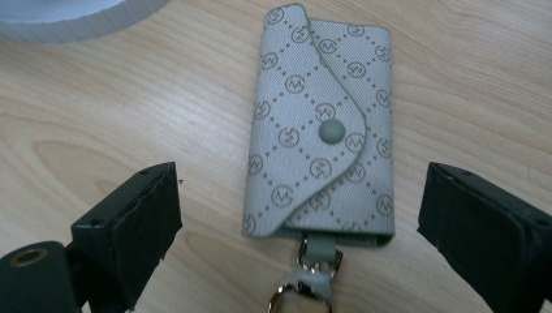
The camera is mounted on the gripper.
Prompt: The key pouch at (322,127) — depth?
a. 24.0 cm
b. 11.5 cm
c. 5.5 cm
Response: b. 11.5 cm

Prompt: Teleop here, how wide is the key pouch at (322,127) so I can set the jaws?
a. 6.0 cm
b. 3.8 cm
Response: a. 6.0 cm

